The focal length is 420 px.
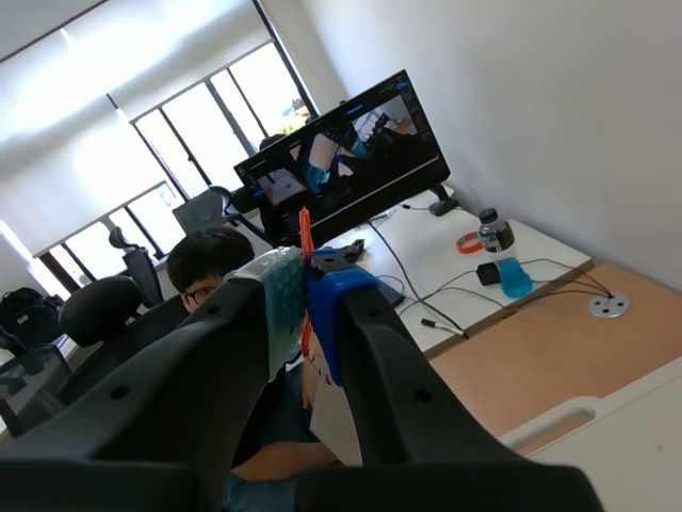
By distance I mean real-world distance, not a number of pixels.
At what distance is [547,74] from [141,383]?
955 millimetres

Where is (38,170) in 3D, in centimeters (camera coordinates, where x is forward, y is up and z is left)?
(306.4, 62.4, 229.6)

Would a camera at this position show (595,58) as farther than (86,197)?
No

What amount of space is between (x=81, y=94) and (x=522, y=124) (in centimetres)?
319.2

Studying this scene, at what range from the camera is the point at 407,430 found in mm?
60

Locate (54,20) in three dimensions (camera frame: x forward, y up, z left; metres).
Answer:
(2.780, 1.576, 1.976)

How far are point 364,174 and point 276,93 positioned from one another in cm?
227.3

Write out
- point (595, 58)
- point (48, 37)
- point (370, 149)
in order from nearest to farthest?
point (595, 58), point (370, 149), point (48, 37)

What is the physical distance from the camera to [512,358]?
2.803 ft

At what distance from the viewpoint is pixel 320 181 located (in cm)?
136.4

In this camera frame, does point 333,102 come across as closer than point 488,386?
No

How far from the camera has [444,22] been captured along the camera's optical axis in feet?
3.622

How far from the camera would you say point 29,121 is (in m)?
2.958

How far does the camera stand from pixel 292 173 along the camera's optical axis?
1348 mm

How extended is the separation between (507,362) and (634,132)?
480 millimetres

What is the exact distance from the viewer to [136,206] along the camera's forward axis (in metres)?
3.317

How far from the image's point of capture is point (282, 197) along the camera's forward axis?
137.1 cm

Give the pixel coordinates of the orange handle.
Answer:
[306,240]
